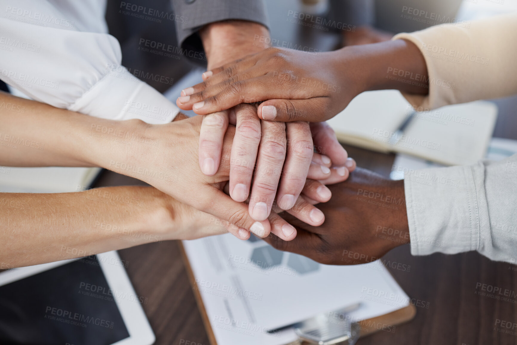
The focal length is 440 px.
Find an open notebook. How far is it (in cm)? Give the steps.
Location: (420, 130)
Edges: (330, 119), (490, 135)
Apparent span = √((490 - 330)² + (135 - 119)²) = 161 px
Real span ≈ 23.0 cm
Depth = focal length · real span / apparent span = 440 · 23.0 / 161 = 62.9 cm
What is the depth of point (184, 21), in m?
0.574
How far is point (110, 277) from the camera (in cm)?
46.9
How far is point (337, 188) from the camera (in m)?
0.478
